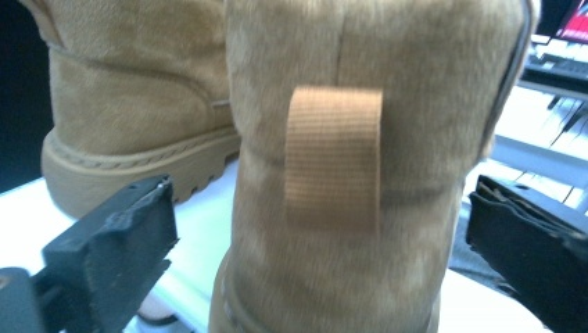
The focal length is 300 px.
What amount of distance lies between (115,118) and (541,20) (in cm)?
161.0

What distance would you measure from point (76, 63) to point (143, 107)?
0.03 m

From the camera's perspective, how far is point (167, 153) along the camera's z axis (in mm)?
182

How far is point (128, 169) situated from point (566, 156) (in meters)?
1.72

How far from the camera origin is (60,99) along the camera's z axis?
0.15 m

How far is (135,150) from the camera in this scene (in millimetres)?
169

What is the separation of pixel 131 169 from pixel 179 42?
7.5cm

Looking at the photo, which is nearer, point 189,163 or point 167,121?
point 167,121

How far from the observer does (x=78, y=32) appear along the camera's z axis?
133mm

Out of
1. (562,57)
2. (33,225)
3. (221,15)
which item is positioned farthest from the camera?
(562,57)

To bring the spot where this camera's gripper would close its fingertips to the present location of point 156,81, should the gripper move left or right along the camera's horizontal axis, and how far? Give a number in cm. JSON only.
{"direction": "left", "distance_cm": 8.1}

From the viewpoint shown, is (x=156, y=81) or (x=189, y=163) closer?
(x=156, y=81)

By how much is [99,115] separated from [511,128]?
1778 millimetres

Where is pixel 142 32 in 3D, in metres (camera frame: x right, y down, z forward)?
(-0.070, -0.062, 0.140)

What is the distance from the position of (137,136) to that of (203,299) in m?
0.09

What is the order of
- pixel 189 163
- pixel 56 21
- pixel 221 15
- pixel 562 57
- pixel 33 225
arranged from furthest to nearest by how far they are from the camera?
pixel 562 57 → pixel 33 225 → pixel 189 163 → pixel 221 15 → pixel 56 21

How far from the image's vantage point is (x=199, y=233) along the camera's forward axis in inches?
7.27

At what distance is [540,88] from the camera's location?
0.75m

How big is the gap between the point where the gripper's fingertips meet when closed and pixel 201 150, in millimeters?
115

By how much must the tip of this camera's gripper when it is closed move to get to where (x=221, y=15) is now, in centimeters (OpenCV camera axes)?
(-4.7, -8.6, 4.6)

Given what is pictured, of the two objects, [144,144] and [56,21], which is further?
[144,144]

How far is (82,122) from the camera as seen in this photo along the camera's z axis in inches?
6.12

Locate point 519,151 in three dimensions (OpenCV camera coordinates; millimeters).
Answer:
(1056, -66, 1397)

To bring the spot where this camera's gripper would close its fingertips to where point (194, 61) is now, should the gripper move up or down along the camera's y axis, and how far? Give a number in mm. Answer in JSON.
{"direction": "up", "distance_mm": 63}

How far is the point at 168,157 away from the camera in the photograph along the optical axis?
183 mm

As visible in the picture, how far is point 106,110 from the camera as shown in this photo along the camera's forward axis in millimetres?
153

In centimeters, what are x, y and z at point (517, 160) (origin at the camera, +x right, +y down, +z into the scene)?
(106.2, -2.7, 141.5)
